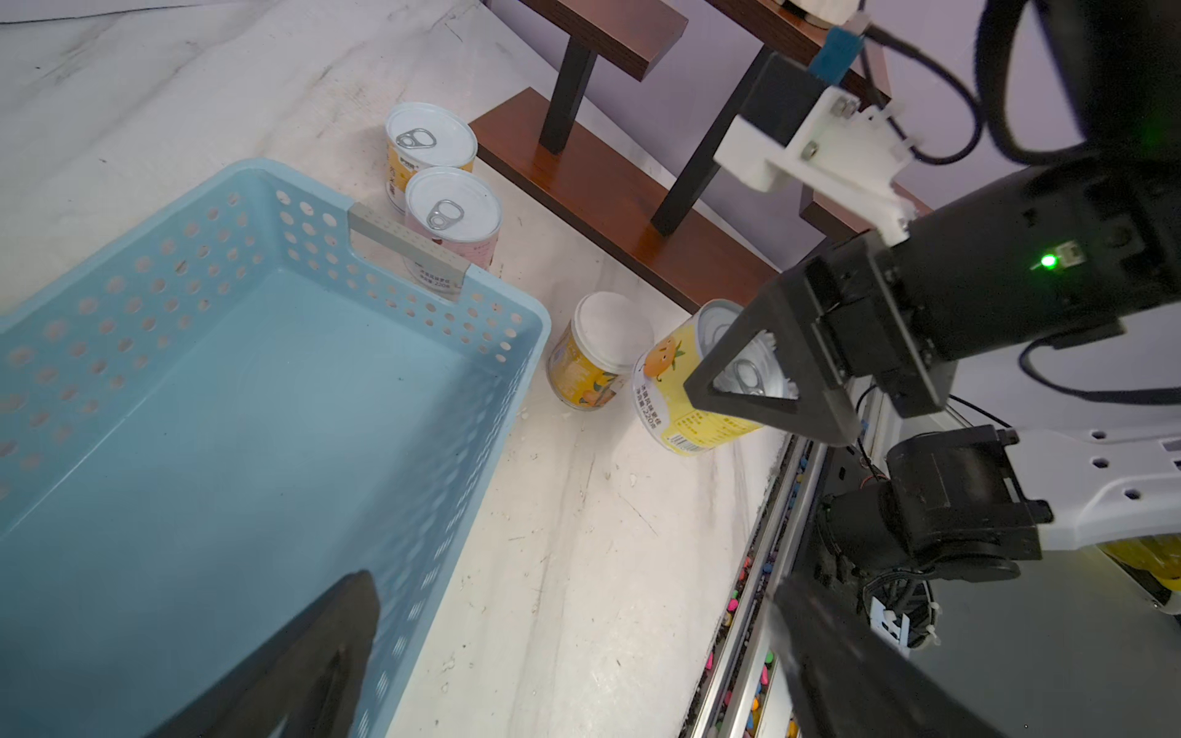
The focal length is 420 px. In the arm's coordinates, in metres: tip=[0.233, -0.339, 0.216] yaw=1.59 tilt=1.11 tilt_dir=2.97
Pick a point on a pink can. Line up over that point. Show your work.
Pink can: pixel (453, 206)
Going straight down, the gripper lands at: (465, 645)
Gap right in the image ≈ -0.061 m
Gap up in the image ≈ 0.272 m
Image right, in the arm's axes = (cos(yaw), sin(yaw)) = (cos(1.59), sin(1.59)) = (-0.019, 1.000)
Image up, in the arm's axes = (-sin(yaw), cos(yaw)) = (-1.000, -0.019)
Move = gap right × image right + gap up × image up = -0.061 × (-0.019, 1.000) + 0.272 × (-1.000, -0.019) = (-0.271, -0.066) m
Goal = tip + move = (0.233, -0.339) + (-0.271, -0.066) = (-0.038, -0.405) m
Distance to move = √((-0.271)² + (-0.066)²) = 0.279 m
Lined up before moving (within 0.02 m)? 0.279 ≥ 0.02, so no
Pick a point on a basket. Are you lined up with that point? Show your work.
Basket: pixel (256, 408)
Going straight down, the gripper lands at: (465, 645)
Gap right in the image ≈ -0.150 m
Gap up in the image ≈ 0.117 m
Image right, in the arm's axes = (cos(yaw), sin(yaw)) = (cos(1.59), sin(1.59)) = (-0.019, 1.000)
Image up, in the arm's axes = (-sin(yaw), cos(yaw)) = (-1.000, -0.019)
Move = gap right × image right + gap up × image up = -0.150 × (-0.019, 1.000) + 0.117 × (-1.000, -0.019) = (-0.114, -0.152) m
Goal = tip + move = (0.233, -0.339) + (-0.114, -0.152) = (0.119, -0.491) m
Distance to move = √((-0.114)² + (-0.152)²) = 0.190 m
Lined up (within 0.02 m)? 0.190 ≥ 0.02, so no
